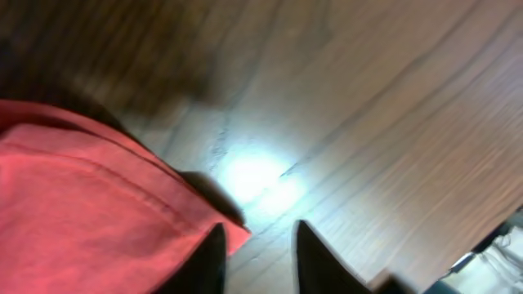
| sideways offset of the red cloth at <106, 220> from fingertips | 7 cm left |
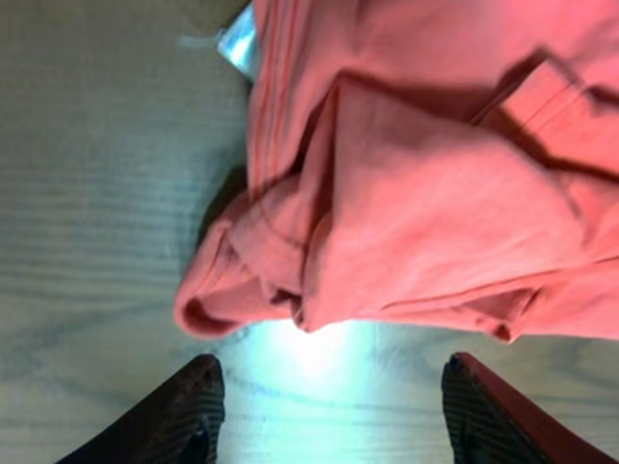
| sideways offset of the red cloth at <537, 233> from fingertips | 8 cm right |
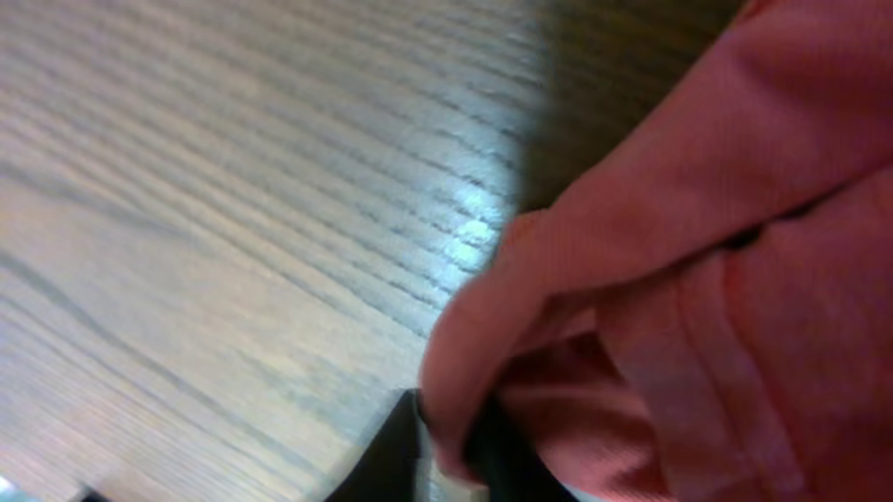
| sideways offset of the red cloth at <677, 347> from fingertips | 4 cm right |
